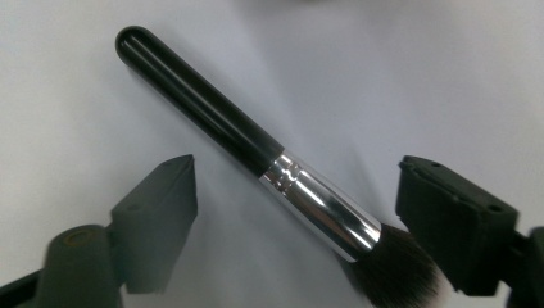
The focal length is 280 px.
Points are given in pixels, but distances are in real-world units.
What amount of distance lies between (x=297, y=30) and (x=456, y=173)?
0.278 ft

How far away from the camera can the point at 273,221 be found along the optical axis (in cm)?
12.5

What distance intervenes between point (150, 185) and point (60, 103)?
0.078 metres

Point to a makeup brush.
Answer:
(257,148)

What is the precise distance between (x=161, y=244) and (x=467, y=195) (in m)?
0.075

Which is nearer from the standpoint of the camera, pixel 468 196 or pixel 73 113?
pixel 468 196

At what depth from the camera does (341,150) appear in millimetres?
125

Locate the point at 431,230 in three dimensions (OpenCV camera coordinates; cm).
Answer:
(4.5, 2.1, 7.8)

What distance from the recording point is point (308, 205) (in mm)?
109

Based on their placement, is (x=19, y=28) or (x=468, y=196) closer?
(x=468, y=196)

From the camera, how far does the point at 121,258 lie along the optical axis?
6.2 cm

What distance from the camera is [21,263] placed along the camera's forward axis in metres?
0.119

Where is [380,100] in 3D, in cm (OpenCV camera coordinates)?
(4.9, -2.4, 12.5)

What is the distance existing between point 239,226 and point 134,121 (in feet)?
0.213

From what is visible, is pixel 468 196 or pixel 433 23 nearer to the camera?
pixel 468 196

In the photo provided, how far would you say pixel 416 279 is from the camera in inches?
4.04

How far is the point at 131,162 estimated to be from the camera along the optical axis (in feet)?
0.395

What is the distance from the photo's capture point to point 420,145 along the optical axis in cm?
12.7
